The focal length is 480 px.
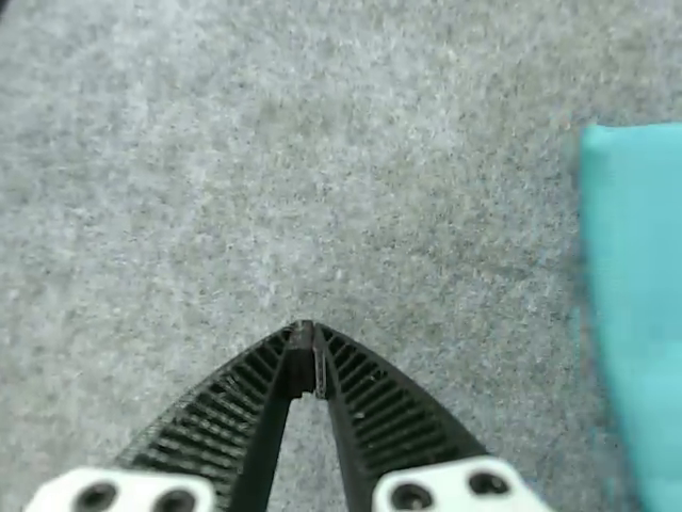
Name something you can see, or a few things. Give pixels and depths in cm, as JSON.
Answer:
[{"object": "teal shirt", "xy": [634, 321], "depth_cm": 13.6}]

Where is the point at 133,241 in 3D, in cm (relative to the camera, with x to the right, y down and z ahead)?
(-5.5, -0.3, 13.8)

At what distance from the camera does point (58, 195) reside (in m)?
0.137

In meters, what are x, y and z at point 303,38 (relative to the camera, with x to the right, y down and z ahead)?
(-0.008, -0.063, 0.144)

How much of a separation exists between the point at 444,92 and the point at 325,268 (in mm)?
64

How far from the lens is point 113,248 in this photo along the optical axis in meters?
0.137

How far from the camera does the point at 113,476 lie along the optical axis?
74 mm

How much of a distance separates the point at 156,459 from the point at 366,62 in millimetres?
118

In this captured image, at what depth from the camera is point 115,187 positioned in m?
0.138

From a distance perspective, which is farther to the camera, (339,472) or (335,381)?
(339,472)

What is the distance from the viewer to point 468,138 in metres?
0.146

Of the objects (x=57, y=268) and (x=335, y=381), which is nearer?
(x=335, y=381)

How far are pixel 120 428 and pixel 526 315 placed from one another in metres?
0.121

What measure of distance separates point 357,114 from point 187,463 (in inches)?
4.09

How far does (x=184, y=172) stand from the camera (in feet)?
0.457

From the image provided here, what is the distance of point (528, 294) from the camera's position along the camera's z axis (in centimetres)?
14.5

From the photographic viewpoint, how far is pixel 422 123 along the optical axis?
145 mm

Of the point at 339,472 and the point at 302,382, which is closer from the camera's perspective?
the point at 302,382
